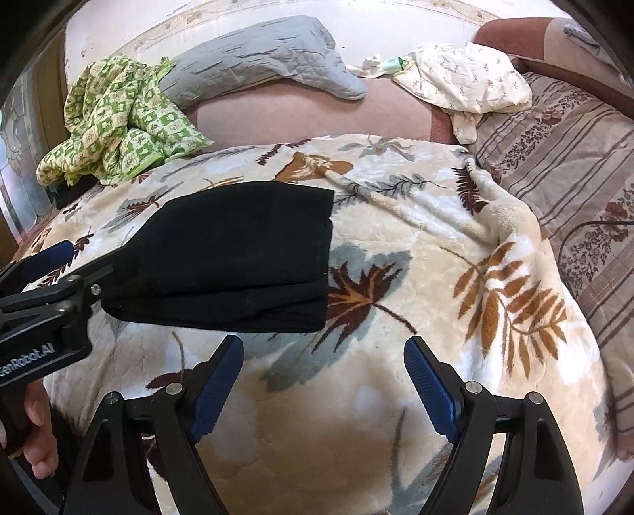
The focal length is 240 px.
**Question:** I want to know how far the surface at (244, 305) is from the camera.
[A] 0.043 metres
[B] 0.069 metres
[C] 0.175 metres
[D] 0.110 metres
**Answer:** [C] 0.175 metres

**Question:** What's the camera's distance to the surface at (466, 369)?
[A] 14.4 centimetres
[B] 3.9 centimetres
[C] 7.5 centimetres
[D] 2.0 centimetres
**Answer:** [A] 14.4 centimetres

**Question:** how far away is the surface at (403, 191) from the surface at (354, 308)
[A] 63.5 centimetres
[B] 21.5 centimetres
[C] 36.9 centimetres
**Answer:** [B] 21.5 centimetres

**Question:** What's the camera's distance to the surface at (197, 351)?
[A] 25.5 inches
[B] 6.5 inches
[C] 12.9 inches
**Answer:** [B] 6.5 inches

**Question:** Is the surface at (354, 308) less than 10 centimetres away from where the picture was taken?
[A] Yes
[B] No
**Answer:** [B] No

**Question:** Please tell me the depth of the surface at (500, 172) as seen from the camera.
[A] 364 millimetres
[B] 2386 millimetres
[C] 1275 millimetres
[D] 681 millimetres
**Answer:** [A] 364 millimetres

